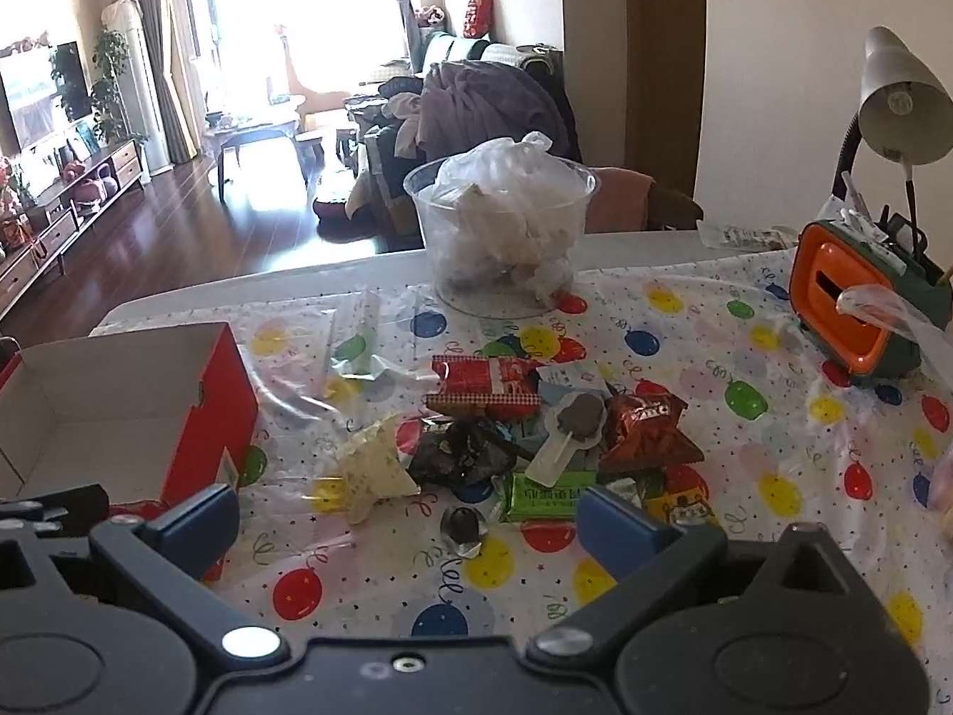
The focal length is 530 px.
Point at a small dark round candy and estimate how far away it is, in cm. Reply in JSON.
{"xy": [463, 524], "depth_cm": 39.5}
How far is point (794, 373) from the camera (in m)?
0.490
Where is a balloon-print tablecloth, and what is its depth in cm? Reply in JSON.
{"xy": [779, 421], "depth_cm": 43.7}
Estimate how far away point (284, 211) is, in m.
3.097
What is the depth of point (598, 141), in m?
2.099
